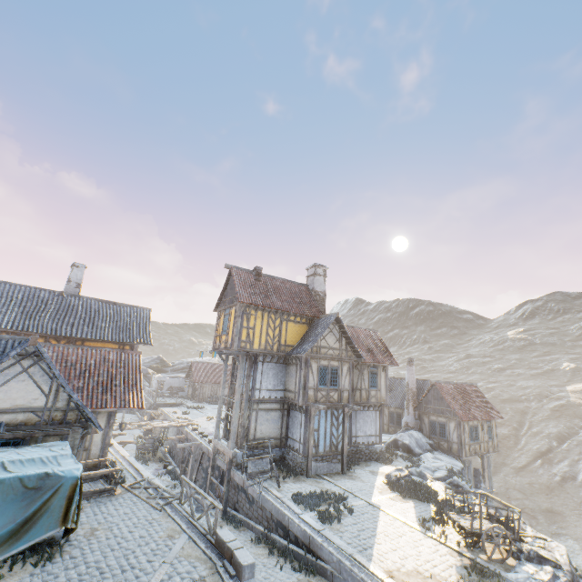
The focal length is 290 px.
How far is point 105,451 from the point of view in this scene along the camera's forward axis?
49.4 ft

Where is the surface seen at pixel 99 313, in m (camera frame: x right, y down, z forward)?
(-13.97, 1.63, 21.23)

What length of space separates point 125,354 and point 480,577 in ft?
62.6

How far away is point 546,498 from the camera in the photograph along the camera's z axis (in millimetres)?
35219

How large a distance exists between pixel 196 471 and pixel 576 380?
7833 centimetres

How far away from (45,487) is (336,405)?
601 inches

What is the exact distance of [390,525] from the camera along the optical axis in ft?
40.7

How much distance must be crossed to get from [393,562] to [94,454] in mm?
14268

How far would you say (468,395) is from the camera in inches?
1131

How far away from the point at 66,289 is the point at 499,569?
27.4 metres

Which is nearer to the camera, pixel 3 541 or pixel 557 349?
pixel 3 541

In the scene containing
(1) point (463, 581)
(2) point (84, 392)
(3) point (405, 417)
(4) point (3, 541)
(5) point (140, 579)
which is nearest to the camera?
(4) point (3, 541)

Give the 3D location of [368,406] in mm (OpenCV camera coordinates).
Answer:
(6003, 8952, 22469)

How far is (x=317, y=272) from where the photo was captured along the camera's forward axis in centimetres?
2453

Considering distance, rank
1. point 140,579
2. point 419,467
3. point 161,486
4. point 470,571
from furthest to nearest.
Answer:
point 419,467
point 161,486
point 470,571
point 140,579

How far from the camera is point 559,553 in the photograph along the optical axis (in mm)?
10836

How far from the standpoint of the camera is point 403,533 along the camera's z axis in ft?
38.8

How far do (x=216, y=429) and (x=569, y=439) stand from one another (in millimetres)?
54480

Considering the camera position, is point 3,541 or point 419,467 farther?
point 419,467

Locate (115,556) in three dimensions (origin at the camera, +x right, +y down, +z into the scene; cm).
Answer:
(-549, 831, 912)

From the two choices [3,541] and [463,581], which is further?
[463,581]

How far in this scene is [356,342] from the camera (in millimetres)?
23578

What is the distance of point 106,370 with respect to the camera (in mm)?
16469
